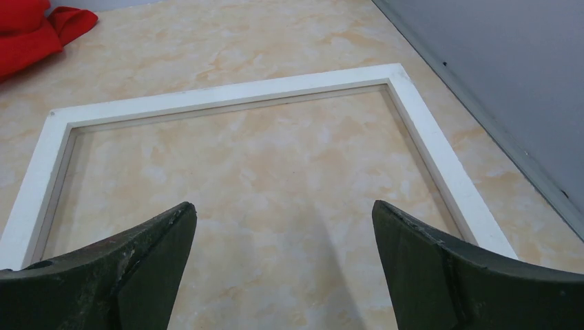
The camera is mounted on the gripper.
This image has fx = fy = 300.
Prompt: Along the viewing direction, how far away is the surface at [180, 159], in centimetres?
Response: about 26.0 centimetres

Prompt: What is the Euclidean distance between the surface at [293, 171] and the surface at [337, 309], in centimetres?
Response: about 11.1 centimetres

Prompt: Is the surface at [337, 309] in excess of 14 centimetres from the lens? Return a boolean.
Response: true

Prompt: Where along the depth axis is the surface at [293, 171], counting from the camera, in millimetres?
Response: about 252 millimetres

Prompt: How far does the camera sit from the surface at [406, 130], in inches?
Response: about 10.8 inches

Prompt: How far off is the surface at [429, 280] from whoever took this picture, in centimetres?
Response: about 9.1 centimetres

